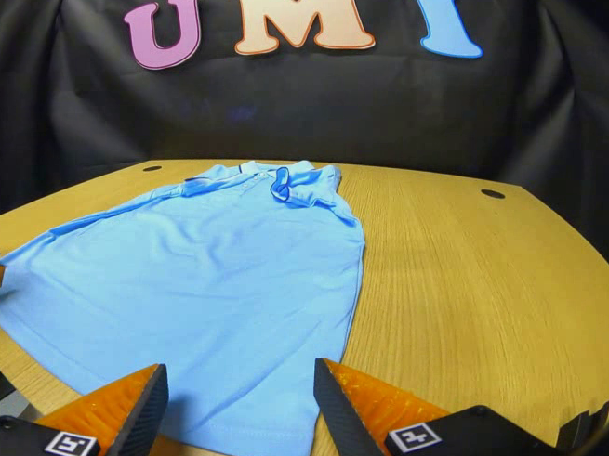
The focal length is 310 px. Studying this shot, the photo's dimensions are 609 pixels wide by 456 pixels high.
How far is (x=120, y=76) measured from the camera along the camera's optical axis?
71.2 cm

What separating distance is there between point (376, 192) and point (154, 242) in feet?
1.24

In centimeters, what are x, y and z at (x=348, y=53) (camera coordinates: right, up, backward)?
(13.9, 49.9, -63.2)

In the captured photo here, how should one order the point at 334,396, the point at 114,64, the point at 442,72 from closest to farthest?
the point at 334,396, the point at 442,72, the point at 114,64

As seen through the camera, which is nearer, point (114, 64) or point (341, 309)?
point (341, 309)

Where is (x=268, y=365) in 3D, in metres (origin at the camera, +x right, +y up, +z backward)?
(-0.020, -0.101, -0.173)

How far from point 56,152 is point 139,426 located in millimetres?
1160

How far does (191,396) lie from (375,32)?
33.85 inches

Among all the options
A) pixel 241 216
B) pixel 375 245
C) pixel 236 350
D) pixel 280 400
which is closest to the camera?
pixel 280 400

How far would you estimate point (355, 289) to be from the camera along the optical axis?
0.26m

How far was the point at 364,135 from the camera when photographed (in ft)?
2.39

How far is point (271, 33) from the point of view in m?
0.63

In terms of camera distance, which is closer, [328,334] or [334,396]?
[334,396]

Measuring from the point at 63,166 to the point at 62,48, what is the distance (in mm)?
554

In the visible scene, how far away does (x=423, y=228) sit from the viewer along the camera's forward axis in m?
0.38

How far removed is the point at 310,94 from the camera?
0.70 metres

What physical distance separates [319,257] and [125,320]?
0.647 feet

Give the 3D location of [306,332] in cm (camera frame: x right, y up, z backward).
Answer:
(0.4, -8.6, -20.6)

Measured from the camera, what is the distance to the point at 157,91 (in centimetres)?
73.5

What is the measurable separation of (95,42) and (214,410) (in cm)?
117.7

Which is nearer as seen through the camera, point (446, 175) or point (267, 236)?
point (267, 236)

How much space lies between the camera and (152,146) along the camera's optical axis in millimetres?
837

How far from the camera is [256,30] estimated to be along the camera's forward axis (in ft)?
2.05
